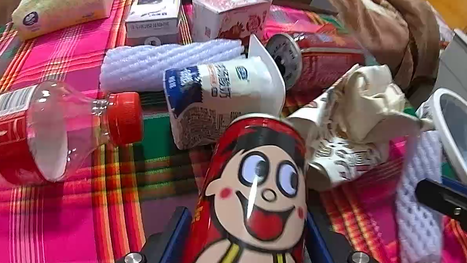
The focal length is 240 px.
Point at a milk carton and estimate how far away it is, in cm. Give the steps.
Location: (220, 101)
Opposite edges: (169, 115), (279, 70)
Apparent size = √((279 - 169)² + (115 - 70)²) = 119 px
True size ≈ 6.3 cm
Distance = focal length × true size / apparent size = 240 × 6.3 / 119 = 12.7 cm
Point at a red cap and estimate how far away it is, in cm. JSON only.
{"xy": [125, 118], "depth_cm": 11.4}
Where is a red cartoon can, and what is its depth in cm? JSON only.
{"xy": [251, 207], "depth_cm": 8.6}
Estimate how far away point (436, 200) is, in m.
0.123
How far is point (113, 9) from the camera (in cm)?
24.3
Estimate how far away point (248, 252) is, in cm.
7.6
